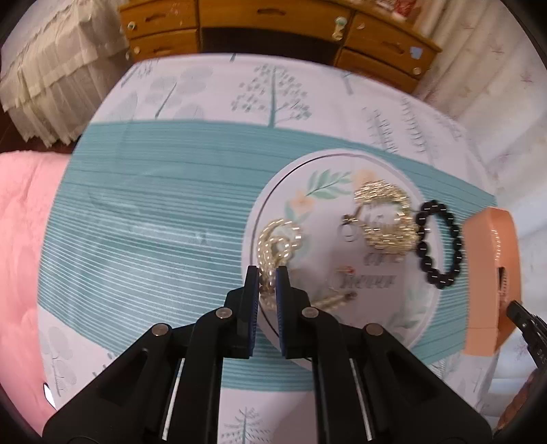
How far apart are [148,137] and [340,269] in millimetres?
219

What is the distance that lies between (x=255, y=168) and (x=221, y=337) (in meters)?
0.139

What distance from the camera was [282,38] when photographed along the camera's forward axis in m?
0.524

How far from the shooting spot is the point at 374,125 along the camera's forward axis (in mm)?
212

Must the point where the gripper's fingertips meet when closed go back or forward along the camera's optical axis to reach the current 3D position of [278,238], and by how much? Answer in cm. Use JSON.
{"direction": "forward", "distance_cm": 2.6}

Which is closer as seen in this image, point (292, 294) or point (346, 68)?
point (292, 294)

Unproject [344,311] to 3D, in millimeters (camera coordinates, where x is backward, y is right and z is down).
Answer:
(-141, 59, 74)

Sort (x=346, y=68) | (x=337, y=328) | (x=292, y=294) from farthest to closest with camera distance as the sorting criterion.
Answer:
(x=346, y=68), (x=292, y=294), (x=337, y=328)

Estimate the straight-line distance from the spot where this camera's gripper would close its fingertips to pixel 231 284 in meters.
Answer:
0.032

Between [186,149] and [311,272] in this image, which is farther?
[186,149]

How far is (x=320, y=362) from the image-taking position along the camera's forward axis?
0.162 ft

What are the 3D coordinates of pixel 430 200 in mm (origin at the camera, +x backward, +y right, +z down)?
(-184, 184, -17)

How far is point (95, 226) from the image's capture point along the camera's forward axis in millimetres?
145

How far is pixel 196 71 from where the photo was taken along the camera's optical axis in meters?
0.223

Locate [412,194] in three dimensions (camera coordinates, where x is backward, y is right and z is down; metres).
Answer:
(-0.184, 0.153, -0.022)

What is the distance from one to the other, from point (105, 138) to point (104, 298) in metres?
0.176

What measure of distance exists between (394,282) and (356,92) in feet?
0.795

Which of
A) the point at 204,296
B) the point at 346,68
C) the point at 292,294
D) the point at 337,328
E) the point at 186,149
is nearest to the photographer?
the point at 337,328

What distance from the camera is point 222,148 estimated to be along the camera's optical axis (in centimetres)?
18.0

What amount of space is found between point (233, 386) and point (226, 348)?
0.095 meters

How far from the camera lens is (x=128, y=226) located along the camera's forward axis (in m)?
0.149

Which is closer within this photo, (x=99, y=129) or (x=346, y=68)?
(x=99, y=129)

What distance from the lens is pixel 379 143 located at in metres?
0.202

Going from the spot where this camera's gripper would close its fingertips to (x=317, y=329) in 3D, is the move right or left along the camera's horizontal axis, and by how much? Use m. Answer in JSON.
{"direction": "right", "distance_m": 0.018}

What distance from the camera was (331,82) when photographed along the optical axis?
234mm

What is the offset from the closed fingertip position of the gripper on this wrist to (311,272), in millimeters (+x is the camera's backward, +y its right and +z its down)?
(-20, 33, 8)

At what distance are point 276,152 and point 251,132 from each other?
0.108 ft
